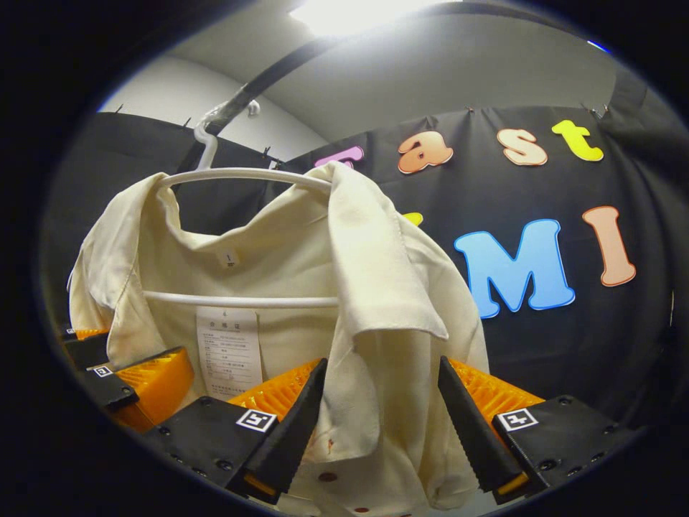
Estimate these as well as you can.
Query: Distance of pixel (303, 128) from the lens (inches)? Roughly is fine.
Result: Depth: 81 in.
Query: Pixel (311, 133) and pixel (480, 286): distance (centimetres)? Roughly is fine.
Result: 242 cm or so.
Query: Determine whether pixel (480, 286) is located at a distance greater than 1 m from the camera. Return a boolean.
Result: False
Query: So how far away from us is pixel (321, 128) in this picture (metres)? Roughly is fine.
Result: About 2.12 m from the camera.
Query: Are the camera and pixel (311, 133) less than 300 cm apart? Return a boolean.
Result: True
